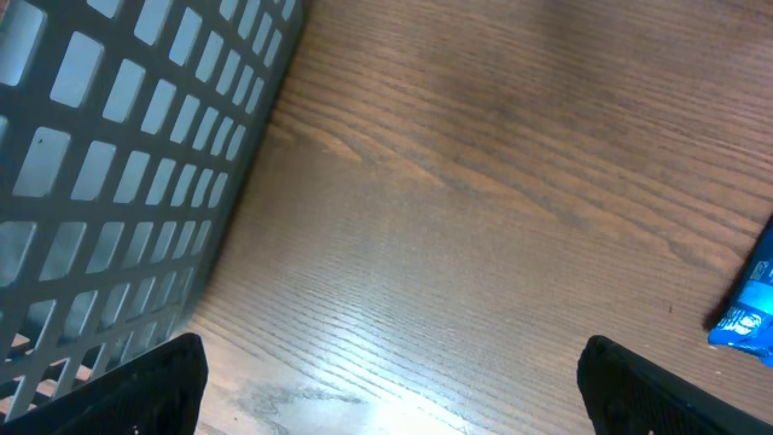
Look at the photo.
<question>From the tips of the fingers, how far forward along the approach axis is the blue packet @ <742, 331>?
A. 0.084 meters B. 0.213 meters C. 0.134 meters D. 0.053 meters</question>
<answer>C</answer>
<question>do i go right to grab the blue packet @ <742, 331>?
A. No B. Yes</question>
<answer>B</answer>
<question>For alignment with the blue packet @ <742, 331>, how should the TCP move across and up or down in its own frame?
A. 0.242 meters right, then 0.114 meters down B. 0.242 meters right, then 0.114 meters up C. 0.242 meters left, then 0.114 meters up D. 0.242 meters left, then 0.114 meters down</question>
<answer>A</answer>
